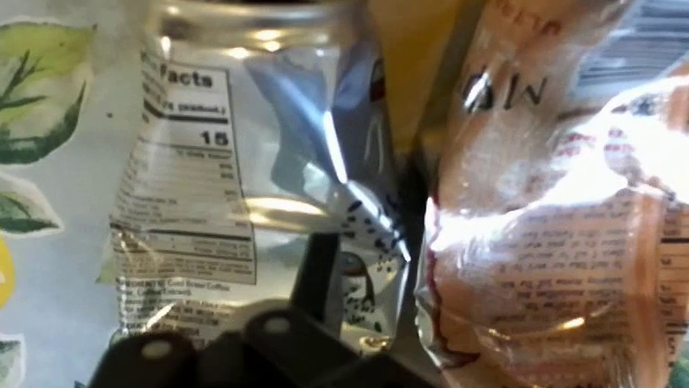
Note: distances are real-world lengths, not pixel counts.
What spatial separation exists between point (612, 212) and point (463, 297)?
0.048 m

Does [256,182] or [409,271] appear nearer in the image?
[256,182]

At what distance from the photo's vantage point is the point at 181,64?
0.155 meters

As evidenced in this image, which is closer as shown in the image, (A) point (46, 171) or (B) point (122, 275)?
(B) point (122, 275)

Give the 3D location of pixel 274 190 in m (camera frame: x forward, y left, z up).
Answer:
(0.173, 0.017, 0.001)

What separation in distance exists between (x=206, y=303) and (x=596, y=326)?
0.111 metres

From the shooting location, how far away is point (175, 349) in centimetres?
11.1

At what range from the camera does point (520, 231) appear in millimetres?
183

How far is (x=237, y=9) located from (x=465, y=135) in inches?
2.38

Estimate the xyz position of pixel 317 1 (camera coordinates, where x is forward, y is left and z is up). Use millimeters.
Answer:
(155, 6, 44)

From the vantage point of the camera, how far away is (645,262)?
7.51 inches

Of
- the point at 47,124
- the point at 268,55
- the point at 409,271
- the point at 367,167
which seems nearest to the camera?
the point at 268,55

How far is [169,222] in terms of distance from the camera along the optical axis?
183 mm

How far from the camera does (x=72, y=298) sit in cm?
24.3

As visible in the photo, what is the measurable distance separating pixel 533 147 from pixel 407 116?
47 mm

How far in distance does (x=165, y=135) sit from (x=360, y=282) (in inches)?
2.69

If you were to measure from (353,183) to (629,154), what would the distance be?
0.075 m

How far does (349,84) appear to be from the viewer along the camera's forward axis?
0.163 m

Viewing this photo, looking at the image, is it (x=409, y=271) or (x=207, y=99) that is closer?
(x=207, y=99)

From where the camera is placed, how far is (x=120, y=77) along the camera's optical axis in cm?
20.9

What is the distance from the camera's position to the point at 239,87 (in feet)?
0.511

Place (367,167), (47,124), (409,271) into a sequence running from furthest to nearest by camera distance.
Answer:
1. (47,124)
2. (409,271)
3. (367,167)

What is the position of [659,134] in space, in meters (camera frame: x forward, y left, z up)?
(0.173, -0.084, 0.016)
